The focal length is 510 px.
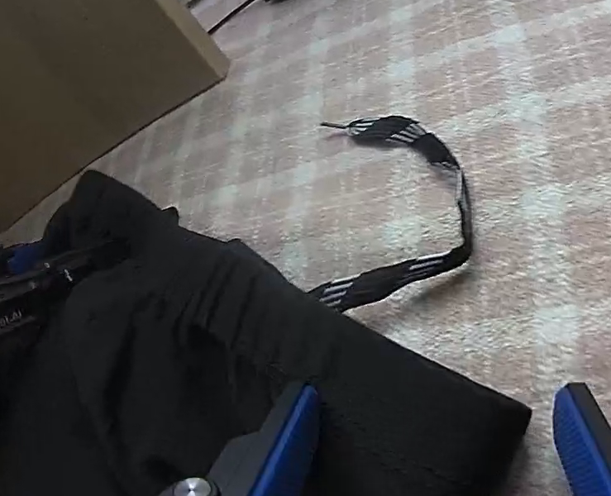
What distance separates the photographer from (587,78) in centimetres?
15.3

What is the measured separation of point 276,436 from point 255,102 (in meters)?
0.209

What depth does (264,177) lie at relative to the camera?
23.8 centimetres

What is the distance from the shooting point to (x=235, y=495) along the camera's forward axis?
0.267ft

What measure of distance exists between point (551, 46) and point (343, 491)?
0.170 metres

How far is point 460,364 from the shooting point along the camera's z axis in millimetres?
144

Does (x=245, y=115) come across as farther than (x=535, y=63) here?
Yes

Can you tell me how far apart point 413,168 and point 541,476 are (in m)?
0.117

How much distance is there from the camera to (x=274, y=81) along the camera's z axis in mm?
269

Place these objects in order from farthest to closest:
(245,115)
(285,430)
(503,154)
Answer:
(245,115) > (503,154) > (285,430)

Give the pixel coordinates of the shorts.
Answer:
[236, 369]

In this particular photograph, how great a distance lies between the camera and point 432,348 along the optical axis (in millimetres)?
152

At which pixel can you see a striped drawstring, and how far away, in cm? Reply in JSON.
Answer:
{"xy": [439, 151], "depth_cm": 17.8}

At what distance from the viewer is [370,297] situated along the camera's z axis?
16.6 centimetres

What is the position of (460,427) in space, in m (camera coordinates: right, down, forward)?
(0.036, 0.044, 0.114)

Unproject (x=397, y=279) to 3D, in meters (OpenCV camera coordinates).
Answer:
(0.029, 0.010, 0.162)

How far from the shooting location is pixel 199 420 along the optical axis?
17.3 centimetres

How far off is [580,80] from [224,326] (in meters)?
0.149

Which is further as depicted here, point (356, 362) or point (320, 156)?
point (320, 156)
